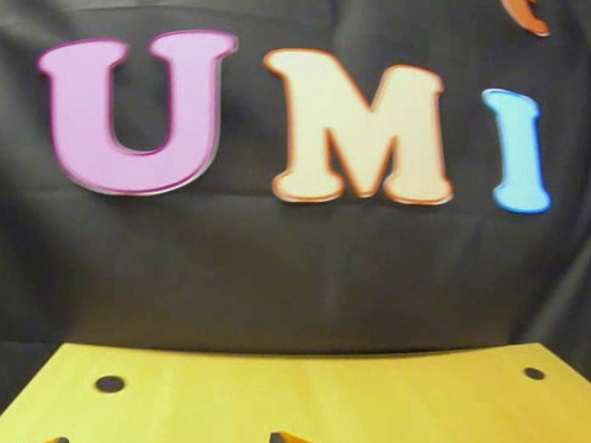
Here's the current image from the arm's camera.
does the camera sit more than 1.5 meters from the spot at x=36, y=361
No

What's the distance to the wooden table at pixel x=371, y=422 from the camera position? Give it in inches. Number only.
20

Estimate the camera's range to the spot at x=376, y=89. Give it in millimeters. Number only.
635

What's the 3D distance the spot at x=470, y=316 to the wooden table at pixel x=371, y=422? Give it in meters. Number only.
0.37

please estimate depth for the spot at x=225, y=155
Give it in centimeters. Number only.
61

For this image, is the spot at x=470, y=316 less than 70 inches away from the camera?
Yes

